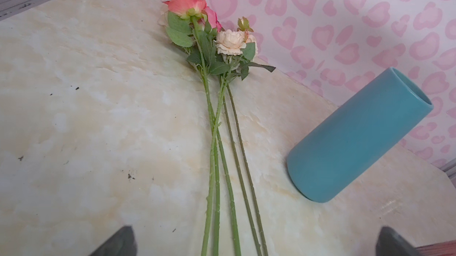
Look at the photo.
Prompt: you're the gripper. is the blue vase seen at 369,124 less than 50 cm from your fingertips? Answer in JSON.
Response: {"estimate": true}

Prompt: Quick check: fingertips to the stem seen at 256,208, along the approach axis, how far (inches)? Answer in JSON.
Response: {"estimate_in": 6.9}

